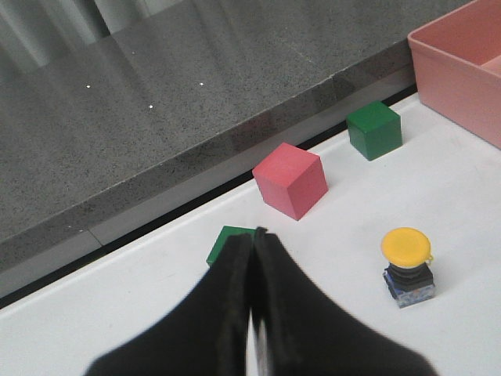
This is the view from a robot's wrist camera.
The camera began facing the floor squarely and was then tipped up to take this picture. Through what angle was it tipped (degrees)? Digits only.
48
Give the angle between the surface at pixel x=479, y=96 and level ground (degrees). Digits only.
84
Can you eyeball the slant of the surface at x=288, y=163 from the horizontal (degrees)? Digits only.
1
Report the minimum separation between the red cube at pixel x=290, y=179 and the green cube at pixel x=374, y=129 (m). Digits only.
0.064
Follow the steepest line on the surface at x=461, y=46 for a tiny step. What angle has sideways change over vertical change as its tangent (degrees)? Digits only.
0
